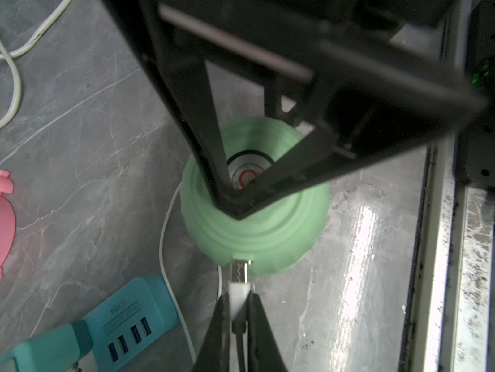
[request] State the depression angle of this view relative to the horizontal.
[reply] ~72 deg
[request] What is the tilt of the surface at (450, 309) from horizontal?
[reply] ~0 deg
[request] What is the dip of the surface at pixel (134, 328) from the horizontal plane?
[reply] ~12 deg
